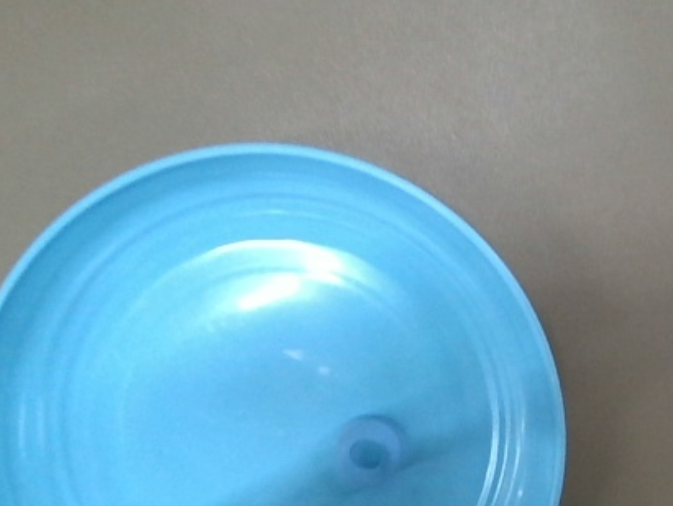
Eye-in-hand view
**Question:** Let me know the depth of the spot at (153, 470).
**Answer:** 233 millimetres

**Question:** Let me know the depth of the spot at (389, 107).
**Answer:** 229 millimetres

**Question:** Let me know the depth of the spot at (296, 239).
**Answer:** 226 millimetres

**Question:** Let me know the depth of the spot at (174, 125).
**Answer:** 236 millimetres

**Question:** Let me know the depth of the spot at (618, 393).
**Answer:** 222 millimetres

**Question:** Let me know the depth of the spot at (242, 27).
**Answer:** 233 millimetres

